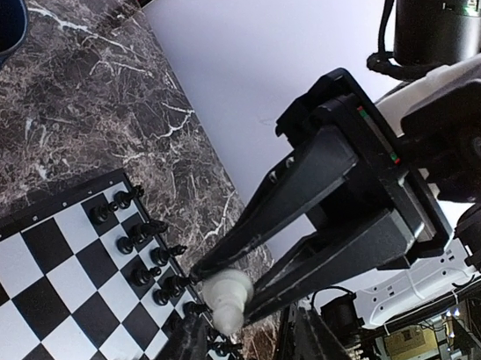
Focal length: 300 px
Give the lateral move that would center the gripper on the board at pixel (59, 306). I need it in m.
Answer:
left 0.124
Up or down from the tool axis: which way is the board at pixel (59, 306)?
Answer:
down
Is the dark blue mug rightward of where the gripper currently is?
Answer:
nope
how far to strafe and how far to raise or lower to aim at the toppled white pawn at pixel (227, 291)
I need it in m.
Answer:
left 0.009, up 0.003
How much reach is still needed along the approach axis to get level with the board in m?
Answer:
0.043
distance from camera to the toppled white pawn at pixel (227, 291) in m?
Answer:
0.103
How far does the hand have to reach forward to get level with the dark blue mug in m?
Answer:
0.104
